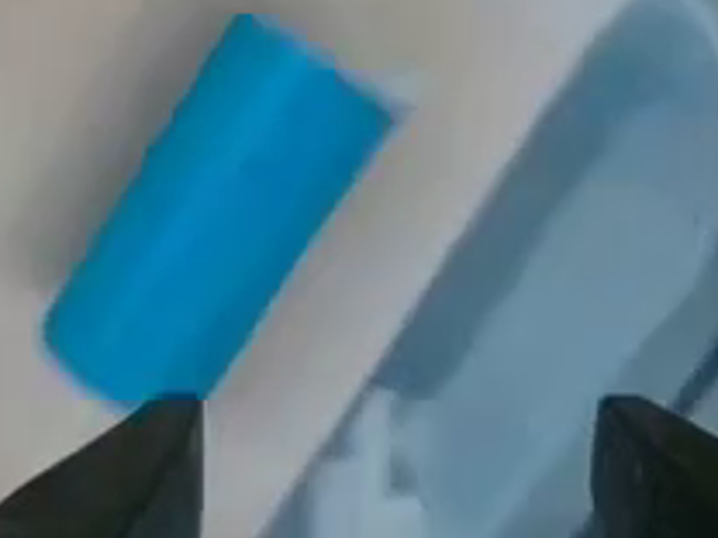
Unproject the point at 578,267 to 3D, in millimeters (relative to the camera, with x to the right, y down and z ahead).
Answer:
(54, 0, 280)

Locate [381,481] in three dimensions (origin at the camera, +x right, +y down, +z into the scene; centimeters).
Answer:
(0.5, 5.2, 27.3)

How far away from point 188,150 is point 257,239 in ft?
0.06

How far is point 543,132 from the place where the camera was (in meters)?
0.25

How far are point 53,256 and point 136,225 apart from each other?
31 millimetres

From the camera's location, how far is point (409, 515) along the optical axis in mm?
274

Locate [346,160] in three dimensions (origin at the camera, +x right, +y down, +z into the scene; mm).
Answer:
(-2, -18, 181)

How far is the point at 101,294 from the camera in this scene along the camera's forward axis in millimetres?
178

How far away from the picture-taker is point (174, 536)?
3.47 inches

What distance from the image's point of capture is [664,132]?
27.2 centimetres

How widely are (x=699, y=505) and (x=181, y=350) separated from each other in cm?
11.1

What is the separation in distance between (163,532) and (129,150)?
123 mm

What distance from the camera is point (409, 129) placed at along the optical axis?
0.754 ft

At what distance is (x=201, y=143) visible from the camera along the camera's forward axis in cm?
17.2

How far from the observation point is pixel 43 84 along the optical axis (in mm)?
184

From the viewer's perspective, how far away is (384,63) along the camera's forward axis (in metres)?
0.22
